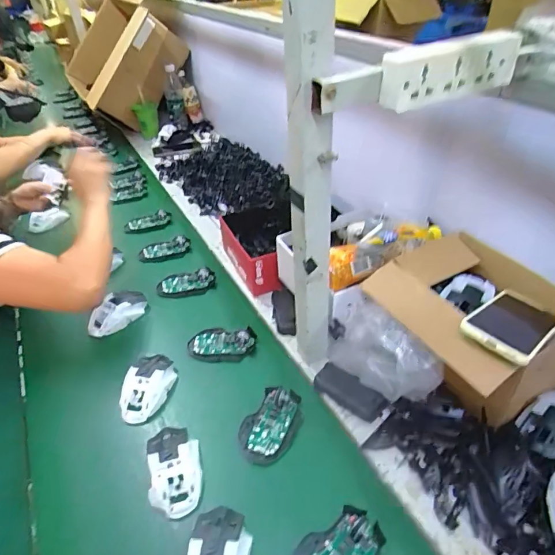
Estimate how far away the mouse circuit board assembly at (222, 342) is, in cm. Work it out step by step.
Opposite edges: (187, 346), (256, 343)
True size ≈ 12.0 cm
Apparent size = √((256 - 187)² + (346 - 343)²) = 69 px
Focal length ≈ 420 px
Distance = focal length · true size / apparent size = 420 · 12.0 / 69 = 73.0 cm
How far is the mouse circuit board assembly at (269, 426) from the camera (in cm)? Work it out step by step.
Opposite edges: (296, 393), (247, 460)
True size ≈ 11.8 cm
Apparent size = √((296 - 247)² + (460 - 393)²) = 83 px
Distance = focal length · true size / apparent size = 420 · 11.8 / 83 = 59.7 cm
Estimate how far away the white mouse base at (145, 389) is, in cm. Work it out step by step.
Opposite edges: (163, 355), (127, 423)
True size ≈ 12.2 cm
Apparent size = √((163 - 127)² + (423 - 355)²) = 77 px
Distance = focal length · true size / apparent size = 420 · 12.2 / 77 = 66.5 cm
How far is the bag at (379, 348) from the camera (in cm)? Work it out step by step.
Opposite edges: (341, 319), (440, 384)
True size ≈ 17.1 cm
Apparent size = √((440 - 341)² + (384 - 319)²) = 118 px
Distance = focal length · true size / apparent size = 420 · 17.1 / 118 = 60.9 cm
